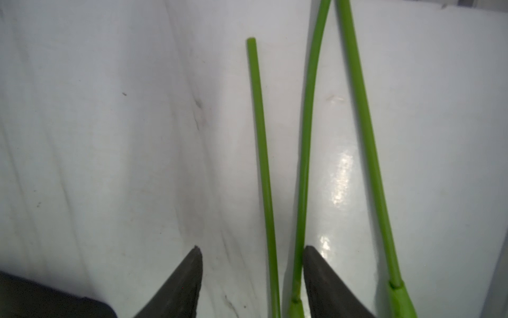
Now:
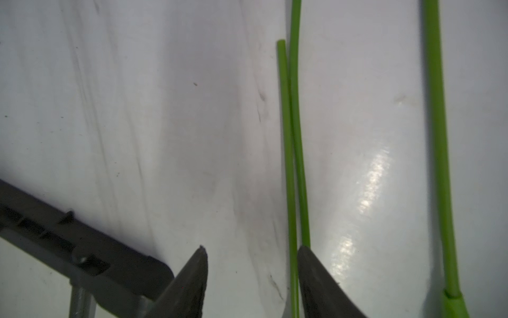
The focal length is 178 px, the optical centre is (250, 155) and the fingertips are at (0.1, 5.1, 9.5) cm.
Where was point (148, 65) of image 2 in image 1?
[67, 75]
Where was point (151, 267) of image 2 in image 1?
[85, 311]
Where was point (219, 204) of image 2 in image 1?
[162, 224]
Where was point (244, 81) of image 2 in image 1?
[177, 88]
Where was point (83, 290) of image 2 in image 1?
out of view
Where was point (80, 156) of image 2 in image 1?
out of view
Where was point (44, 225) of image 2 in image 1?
out of view
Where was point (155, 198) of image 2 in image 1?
[88, 227]
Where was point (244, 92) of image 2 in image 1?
[179, 100]
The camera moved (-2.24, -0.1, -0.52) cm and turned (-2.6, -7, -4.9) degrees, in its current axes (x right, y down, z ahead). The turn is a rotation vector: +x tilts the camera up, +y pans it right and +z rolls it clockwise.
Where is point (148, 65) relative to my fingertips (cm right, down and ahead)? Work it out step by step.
In image 1: (67, 75)
Lens distortion: small
Without the rotation = (67, 75) rotated by (2.6, 7, 4.9) degrees = (110, 61)
Shift in x = 110 - 148 = -38 px
Pixels from centre = 110 - 250 = -140 px
Depth = (focal length · move right - pixels from centre · move ahead) / shift = (178 · (-2.24) - (-140) · (-0.52)) / (-38) = (-398.72 - 72.8) / (-38) = -471.52 / (-38) = 12.4 cm
Right of the camera ≈ -7.2 cm
Down from the camera ≈ -5.8 cm
From the fingertips = (right, down, depth) - fingertips = (-7.2, -5.8, 12.4) - (0.1, 5.1, 9.5) = (-7.3, -10.9, 2.9) cm
Would the fingertips close on that exact spot? no
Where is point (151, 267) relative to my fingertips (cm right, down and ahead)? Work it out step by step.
In image 1: (85, 311)
Lens distortion: small
Without the rotation = (85, 311) rotated by (2.6, 7, 4.9) degrees = (116, 272)
Shift in x = 116 - 151 = -35 px
Pixels from centre = 116 - 250 = -134 px
Depth = (focal length · move right - pixels from centre · move ahead) / shift = (178 · (-2.24) - (-134) · (-0.52)) / (-35) = (-398.72 - 69.68) / (-35) = -468.4 / (-35) = 13.4 cm
Right of the camera ≈ -7.5 cm
Down from the camera ≈ 7.9 cm
From the fingertips = (right, down, depth) - fingertips = (-7.5, 7.9, 13.4) - (0.1, 5.1, 9.5) = (-7.6, 2.8, 3.9) cm
Would the fingertips close on that exact spot? no
